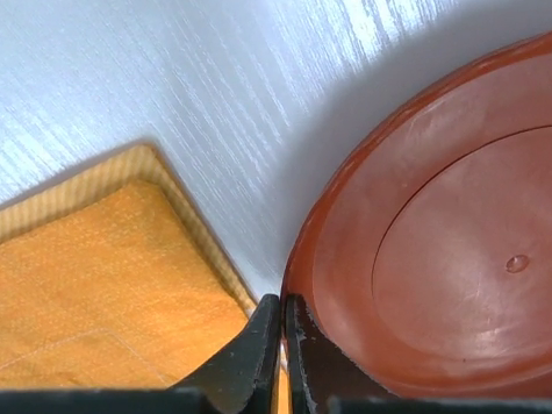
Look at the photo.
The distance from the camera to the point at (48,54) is 11.2 cm.
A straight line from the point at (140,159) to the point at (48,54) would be 3.3 cm long.
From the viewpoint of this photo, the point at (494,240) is 14.4 cm away.
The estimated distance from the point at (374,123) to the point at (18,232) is 10.9 cm.
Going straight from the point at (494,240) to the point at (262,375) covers 9.8 cm.
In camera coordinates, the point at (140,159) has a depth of 12.8 cm.
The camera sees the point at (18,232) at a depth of 13.8 cm.
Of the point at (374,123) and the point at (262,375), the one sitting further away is the point at (374,123).
